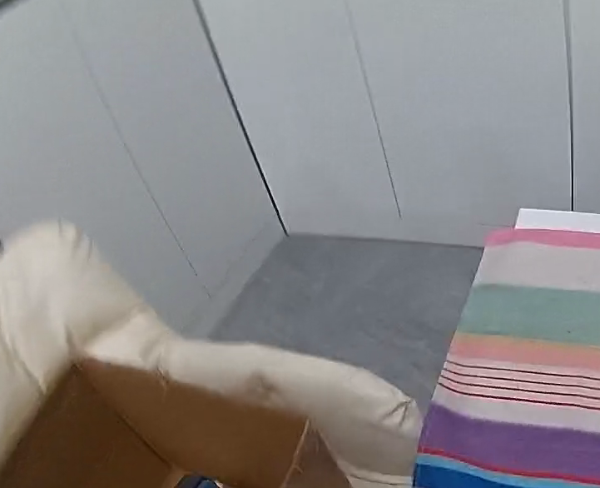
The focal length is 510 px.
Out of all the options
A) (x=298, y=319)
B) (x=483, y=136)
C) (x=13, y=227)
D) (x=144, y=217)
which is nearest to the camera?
(x=13, y=227)

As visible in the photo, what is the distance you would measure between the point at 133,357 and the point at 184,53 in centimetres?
91.9

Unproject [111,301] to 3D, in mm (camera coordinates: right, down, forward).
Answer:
(-241, 61, 617)

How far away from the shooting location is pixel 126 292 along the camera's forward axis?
0.64 meters

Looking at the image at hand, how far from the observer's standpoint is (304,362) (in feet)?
1.66

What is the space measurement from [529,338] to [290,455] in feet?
0.97

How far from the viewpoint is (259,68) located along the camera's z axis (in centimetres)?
131.5

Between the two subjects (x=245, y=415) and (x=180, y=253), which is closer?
(x=245, y=415)

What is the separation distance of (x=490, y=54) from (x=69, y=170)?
0.91 m

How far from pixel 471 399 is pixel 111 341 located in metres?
0.43

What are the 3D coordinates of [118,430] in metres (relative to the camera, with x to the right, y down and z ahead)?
(-0.215, 0.196, 0.531)

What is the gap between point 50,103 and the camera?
972mm

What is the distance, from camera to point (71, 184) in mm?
1045

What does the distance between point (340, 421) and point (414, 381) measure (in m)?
0.63

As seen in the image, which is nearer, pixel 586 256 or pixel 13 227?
pixel 586 256

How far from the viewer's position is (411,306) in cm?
123.4

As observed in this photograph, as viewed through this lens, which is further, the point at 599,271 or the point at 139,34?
the point at 139,34

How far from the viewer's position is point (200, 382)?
1.866 feet

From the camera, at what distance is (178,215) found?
131.8 centimetres

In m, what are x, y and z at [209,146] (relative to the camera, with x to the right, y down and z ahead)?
(-0.255, -0.269, 1.381)

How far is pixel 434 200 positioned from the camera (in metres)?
1.30

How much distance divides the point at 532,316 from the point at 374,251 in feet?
3.04

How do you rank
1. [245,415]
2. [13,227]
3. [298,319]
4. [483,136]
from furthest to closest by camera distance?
1. [298,319]
2. [483,136]
3. [13,227]
4. [245,415]
